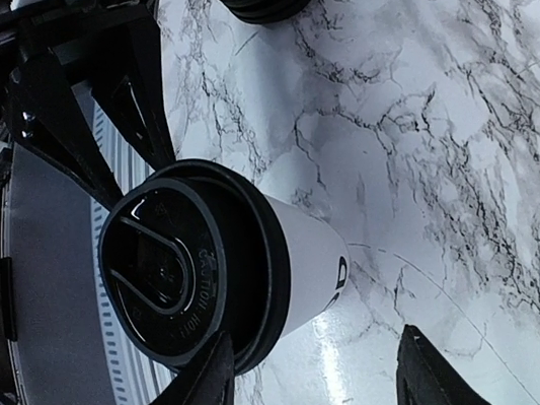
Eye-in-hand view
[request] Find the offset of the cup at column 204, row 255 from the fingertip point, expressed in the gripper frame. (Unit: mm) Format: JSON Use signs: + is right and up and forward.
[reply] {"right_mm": -37, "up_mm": 14, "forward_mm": 26}
